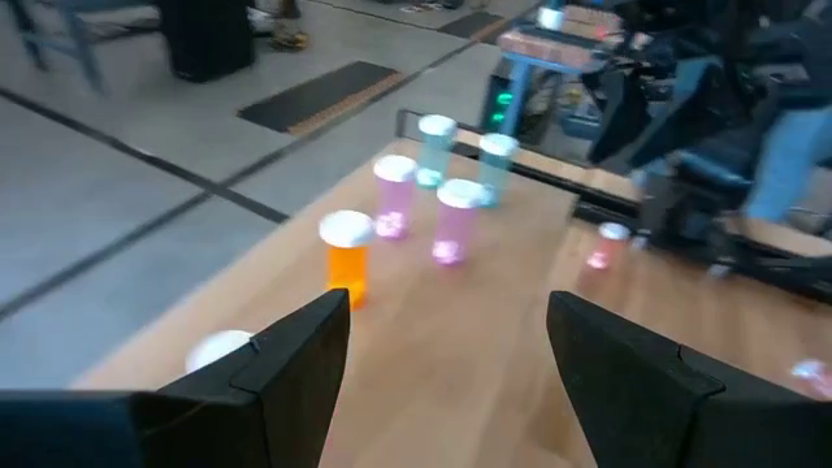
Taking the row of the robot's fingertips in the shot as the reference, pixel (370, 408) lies below it.
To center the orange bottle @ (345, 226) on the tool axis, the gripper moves 52 mm left and 20 mm down.
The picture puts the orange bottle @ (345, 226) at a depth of 238 mm.
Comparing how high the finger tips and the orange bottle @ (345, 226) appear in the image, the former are lower.
